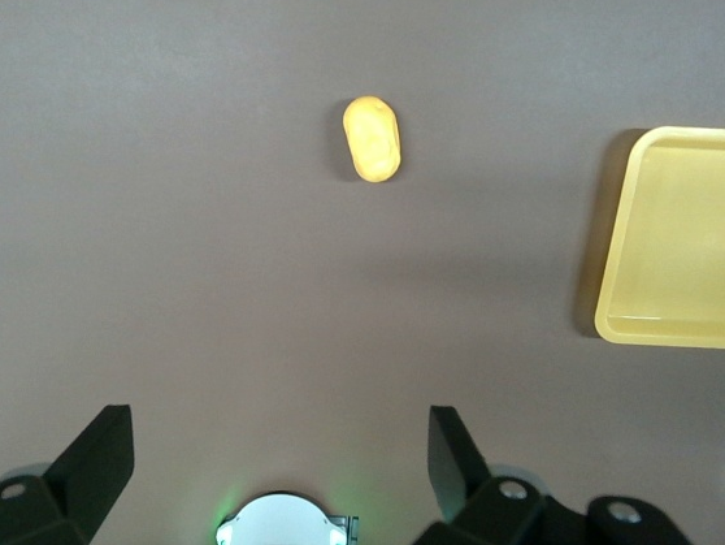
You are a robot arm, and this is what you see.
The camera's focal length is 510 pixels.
Prompt: Give me the width of the potato, please.
A) 3.5 cm
B) 9.9 cm
C) 5.9 cm
D) 2.1 cm
Response: C

Prompt: What is the true length of the potato, not its size in pixels?
A) 17.1 cm
B) 31.1 cm
C) 5.2 cm
D) 9.4 cm
Response: D

Prompt: Estimate depth: the potato.
A) 119.6 cm
B) 53.7 cm
C) 80.1 cm
D) 36.0 cm
Response: B

